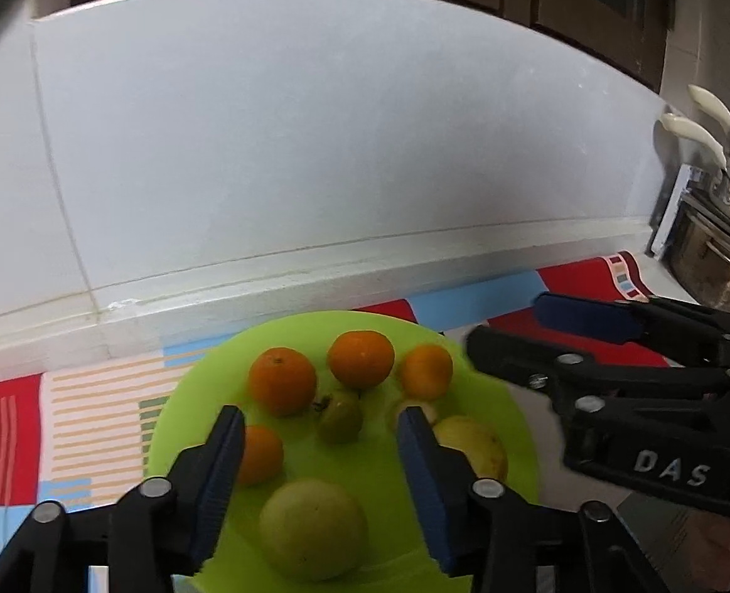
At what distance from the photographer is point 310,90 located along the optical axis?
21.1 cm

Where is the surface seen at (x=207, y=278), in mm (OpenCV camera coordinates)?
(-111, -13, 256)

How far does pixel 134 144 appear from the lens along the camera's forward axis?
0.597ft

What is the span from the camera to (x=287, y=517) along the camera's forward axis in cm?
13.6

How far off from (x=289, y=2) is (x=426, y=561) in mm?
309

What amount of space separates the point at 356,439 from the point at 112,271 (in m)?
0.195

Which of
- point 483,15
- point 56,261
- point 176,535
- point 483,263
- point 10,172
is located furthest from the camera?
point 483,263

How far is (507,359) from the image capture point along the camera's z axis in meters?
0.131

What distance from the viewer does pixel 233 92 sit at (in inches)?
7.58

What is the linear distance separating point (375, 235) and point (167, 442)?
0.209m

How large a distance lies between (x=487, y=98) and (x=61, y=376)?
0.384 m

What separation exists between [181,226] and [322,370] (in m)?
0.134

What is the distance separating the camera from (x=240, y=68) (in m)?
0.185

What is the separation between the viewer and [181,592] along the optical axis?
132mm

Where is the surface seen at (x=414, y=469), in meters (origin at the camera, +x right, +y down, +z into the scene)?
(0.014, 0.047, 0.098)

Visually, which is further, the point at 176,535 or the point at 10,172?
the point at 10,172

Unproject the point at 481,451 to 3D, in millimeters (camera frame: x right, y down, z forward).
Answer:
(57, 72, 166)

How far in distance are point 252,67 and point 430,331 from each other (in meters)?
0.214

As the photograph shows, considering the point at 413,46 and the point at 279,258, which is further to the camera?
the point at 279,258

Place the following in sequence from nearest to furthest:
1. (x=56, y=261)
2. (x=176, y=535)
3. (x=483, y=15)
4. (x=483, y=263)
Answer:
(x=176, y=535), (x=56, y=261), (x=483, y=15), (x=483, y=263)

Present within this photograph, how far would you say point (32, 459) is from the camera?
6.42 inches

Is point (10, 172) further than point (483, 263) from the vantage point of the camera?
No

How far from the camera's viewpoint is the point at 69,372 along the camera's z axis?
21.4 centimetres
